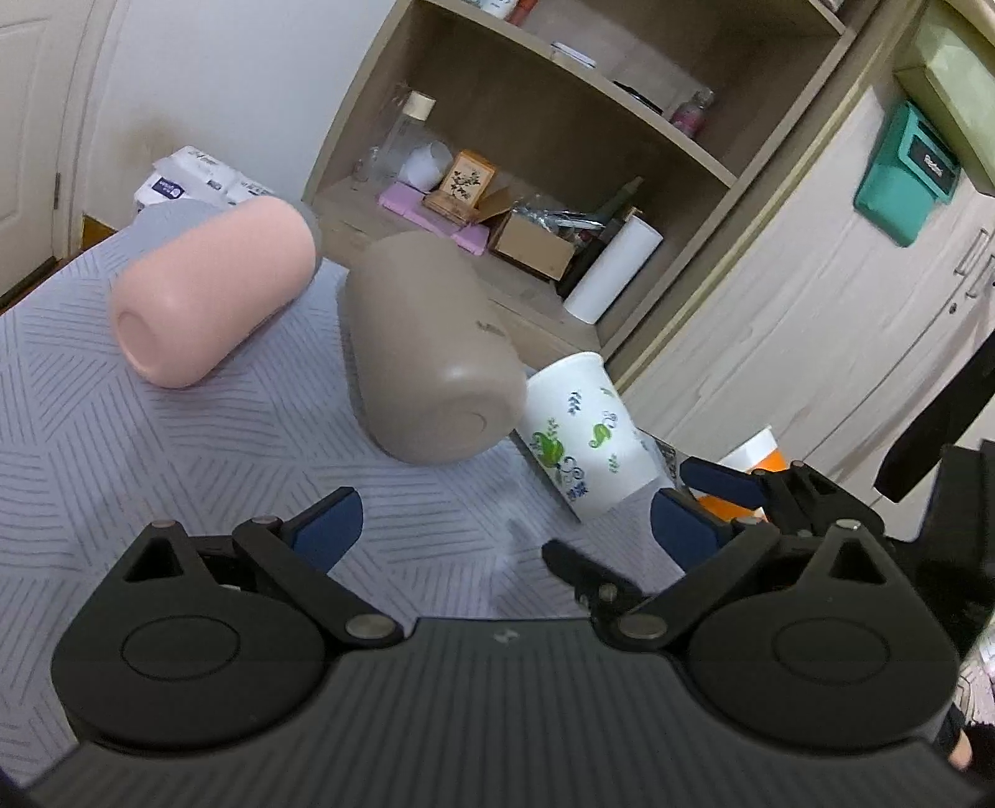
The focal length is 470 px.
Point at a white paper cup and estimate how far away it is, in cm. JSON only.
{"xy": [578, 430], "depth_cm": 24.3}
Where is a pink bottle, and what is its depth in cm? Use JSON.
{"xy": [191, 298], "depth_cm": 14.9}
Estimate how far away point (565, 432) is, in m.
0.24
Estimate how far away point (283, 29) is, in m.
0.67
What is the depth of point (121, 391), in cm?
15.3
